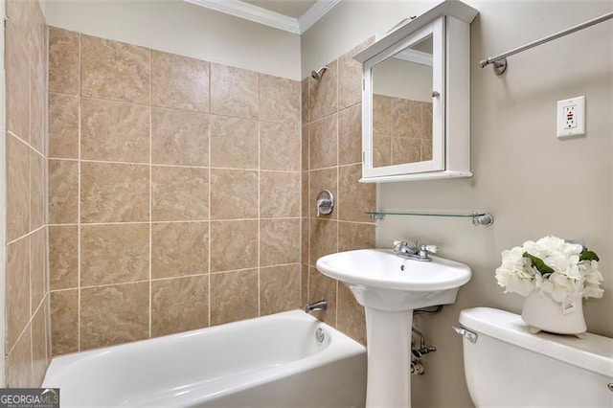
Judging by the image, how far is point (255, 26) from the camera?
83.6 inches

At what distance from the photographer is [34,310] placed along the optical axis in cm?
122

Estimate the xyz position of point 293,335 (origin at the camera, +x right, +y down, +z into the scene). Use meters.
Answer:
(-0.08, 0.86, 2.11)

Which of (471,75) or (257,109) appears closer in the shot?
(471,75)

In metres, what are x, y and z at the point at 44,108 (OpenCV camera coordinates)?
(-1.22, -0.44, 1.50)

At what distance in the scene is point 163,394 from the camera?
1750 mm

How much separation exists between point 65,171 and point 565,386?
2110mm

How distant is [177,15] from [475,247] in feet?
6.54

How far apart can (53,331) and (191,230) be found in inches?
31.9

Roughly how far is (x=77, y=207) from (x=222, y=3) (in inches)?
56.9

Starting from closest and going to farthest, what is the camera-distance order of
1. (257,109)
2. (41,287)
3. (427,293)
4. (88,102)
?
(427,293) → (41,287) → (88,102) → (257,109)

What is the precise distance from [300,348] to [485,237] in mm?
1392

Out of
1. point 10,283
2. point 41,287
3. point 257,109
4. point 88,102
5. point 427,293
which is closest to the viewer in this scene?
point 10,283

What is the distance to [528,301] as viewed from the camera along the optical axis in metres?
0.91

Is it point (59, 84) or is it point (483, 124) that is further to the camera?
point (59, 84)

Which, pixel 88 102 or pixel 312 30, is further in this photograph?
pixel 312 30

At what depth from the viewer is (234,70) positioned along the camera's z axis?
6.73ft

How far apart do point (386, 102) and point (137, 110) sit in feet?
4.36

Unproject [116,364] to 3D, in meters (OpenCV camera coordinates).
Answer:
(-0.98, 0.82, 1.66)

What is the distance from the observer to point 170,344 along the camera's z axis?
1800mm

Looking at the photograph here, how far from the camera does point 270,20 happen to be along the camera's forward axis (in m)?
2.15

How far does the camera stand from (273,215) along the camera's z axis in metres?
2.20

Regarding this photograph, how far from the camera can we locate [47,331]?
1.53 m
